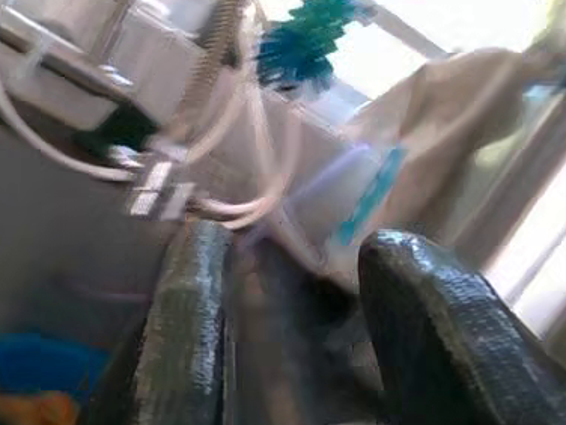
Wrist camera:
closest between the surface at 158,318 and the surface at 559,223: surface at 158,318
closest between the surface at 413,276 and the surface at 44,160: surface at 413,276
closest between the surface at 63,270 and the surface at 521,64: surface at 521,64
3D distance between the surface at 521,64 and the surface at 413,276 (cm): 43.8
lens-to-surface at 219,281 distance (cm): 7.8
Distance (the surface at 219,281, the surface at 63,270) (cm): 50.6
